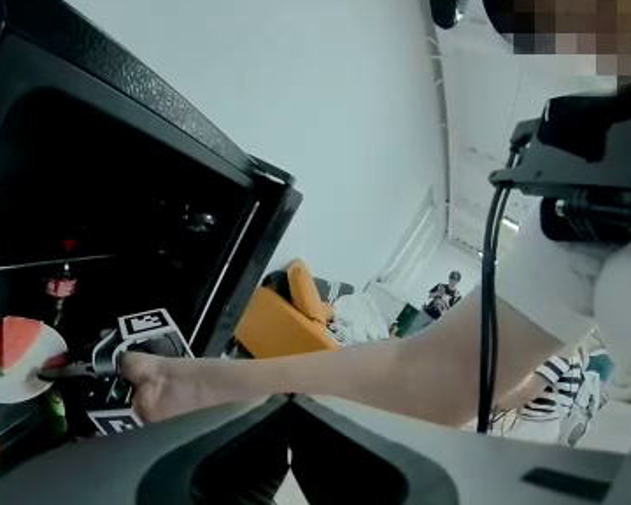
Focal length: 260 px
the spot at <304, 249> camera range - 1.84 meters
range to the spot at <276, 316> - 1.58 meters
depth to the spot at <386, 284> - 3.63 meters
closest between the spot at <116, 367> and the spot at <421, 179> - the spot at <116, 367>
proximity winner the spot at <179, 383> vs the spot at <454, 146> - the spot at <179, 383>
